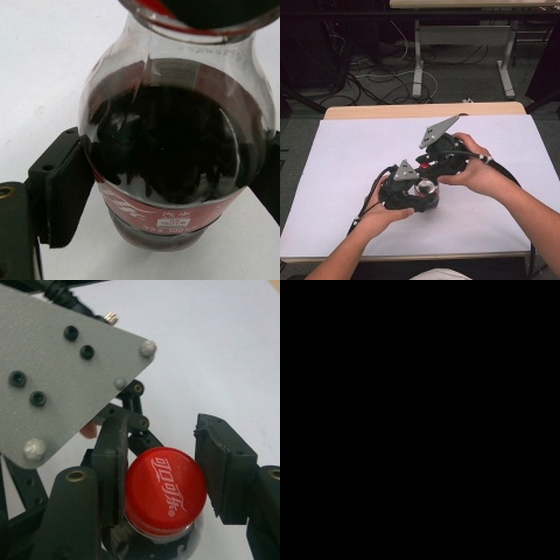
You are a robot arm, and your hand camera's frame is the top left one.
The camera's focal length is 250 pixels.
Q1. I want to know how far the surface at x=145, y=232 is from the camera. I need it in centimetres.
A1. Estimated at 9.9cm.

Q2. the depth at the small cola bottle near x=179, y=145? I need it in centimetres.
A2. The small cola bottle near x=179, y=145 sits about 6.8cm away.

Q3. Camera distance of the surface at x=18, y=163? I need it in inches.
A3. Estimated at 8.8in.

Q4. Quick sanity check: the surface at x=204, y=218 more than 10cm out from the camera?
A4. no

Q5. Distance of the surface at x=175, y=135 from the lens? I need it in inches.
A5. 2.7in from the camera.

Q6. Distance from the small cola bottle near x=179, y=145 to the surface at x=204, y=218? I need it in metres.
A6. Straight line: 0.034m.

